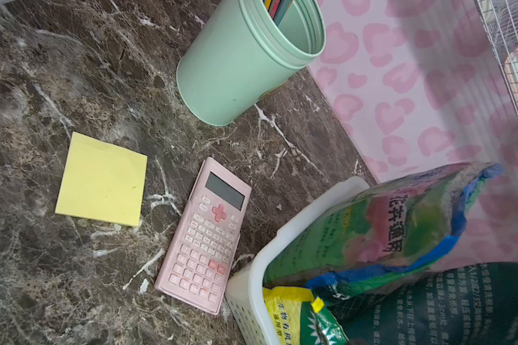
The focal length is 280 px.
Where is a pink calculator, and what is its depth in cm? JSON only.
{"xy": [203, 238], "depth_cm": 31.9}
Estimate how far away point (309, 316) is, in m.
0.237
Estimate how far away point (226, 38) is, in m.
0.282
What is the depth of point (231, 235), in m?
0.344
